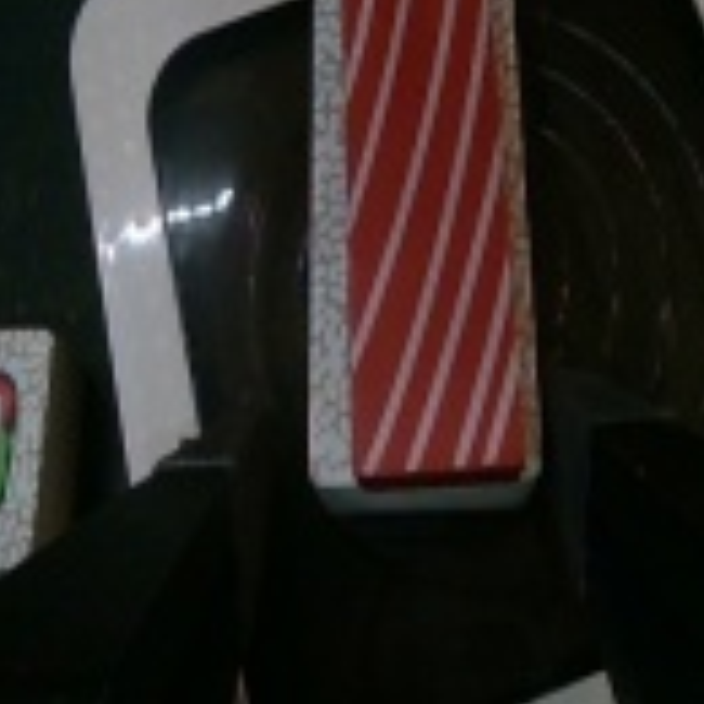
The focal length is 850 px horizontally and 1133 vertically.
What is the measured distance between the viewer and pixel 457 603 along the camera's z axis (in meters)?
0.145

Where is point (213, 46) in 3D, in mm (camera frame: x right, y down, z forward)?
(-28, -47, 173)

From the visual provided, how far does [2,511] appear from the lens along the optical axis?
0.167 meters

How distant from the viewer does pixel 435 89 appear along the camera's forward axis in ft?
0.437

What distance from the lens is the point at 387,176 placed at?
131mm

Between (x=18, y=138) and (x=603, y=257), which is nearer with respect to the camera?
(x=603, y=257)

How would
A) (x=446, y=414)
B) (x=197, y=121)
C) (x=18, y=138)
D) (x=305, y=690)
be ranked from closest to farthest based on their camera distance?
(x=446, y=414), (x=305, y=690), (x=197, y=121), (x=18, y=138)

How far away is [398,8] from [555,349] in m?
0.054

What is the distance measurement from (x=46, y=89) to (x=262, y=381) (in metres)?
0.098

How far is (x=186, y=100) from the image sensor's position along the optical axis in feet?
0.562

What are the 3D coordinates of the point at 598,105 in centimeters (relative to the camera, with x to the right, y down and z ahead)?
(4.9, -3.7, 16.4)

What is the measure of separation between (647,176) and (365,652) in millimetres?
84

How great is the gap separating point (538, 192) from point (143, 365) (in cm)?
7.8

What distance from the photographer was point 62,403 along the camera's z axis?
0.178 m

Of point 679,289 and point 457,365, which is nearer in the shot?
point 457,365

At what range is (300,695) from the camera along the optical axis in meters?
0.144

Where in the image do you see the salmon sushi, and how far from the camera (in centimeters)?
[430,170], 13.0 centimeters

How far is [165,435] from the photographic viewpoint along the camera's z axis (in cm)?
15.5
